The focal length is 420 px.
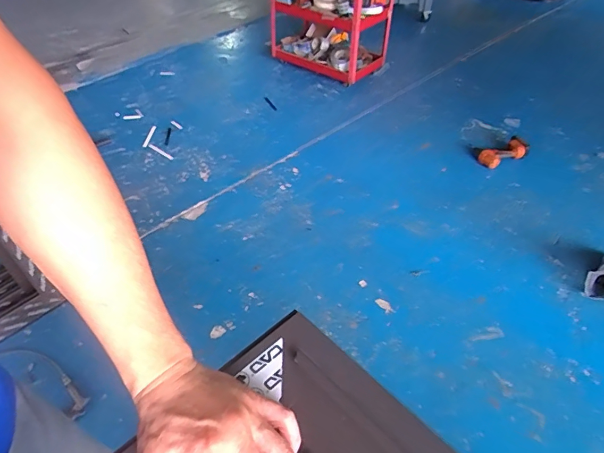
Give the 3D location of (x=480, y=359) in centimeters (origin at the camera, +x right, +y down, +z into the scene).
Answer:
(57.9, 43.2, 140.2)

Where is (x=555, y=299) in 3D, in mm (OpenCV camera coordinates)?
(925, 265, 1585)

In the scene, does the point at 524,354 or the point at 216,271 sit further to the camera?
the point at 216,271

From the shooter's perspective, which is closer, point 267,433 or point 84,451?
point 267,433

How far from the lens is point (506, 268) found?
5.482 feet

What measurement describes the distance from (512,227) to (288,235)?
94.8 centimetres

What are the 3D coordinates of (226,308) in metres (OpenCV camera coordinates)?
(-0.279, 0.303, 1.550)

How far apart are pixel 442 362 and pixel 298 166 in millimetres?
1224

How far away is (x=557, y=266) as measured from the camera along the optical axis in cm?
166.5

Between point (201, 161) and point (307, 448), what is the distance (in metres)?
1.990

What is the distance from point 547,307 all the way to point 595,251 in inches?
14.68

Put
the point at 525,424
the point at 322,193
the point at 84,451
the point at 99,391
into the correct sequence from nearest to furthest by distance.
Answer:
the point at 84,451 < the point at 525,424 < the point at 99,391 < the point at 322,193

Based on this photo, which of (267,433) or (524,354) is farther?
(524,354)

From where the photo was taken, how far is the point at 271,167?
2107mm

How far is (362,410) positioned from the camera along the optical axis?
14.82 inches

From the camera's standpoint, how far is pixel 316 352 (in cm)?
41.8

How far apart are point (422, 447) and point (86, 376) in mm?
1370

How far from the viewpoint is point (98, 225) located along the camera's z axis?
12.59 inches

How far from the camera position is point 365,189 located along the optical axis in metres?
2.034

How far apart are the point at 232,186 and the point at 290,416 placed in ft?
5.780

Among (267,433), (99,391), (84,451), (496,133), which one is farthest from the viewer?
(496,133)

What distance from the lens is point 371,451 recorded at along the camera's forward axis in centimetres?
35.3

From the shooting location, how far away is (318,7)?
8.609ft
